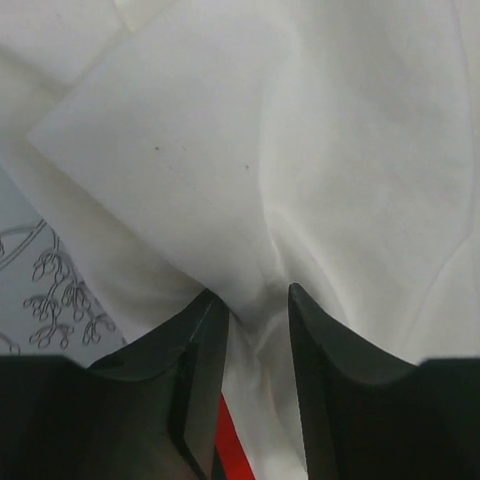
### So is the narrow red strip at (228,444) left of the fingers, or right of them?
Left.

